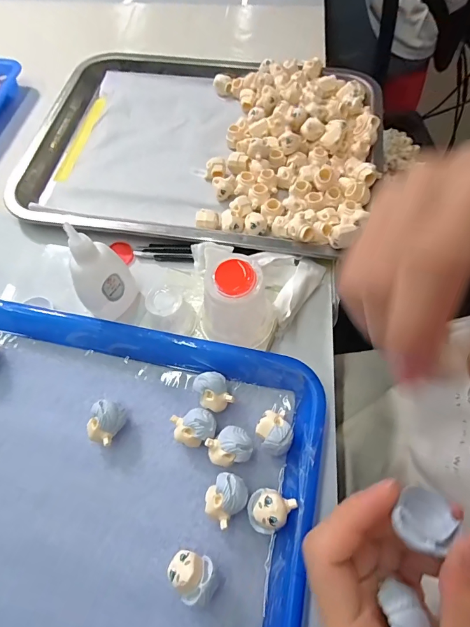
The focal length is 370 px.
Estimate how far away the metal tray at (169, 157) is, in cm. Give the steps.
Opposite edges: (8, 209), (341, 250)
Actual span ≈ 34.6 cm
Span in the image = √((341 - 8)² + (250 - 209)²) = 336 px
Distance = focal length · actual span / span in the image = 370 · 34.6 / 336 = 38.1 cm
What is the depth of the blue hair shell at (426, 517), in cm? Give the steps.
Opposite edges: (394, 505), (457, 535)
Actual span ≈ 2.7 cm
Span in the image = √((457 - 394)² + (535 - 505)²) = 70 px
Distance = focal length · actual span / span in the image = 370 · 2.7 / 70 = 14.3 cm
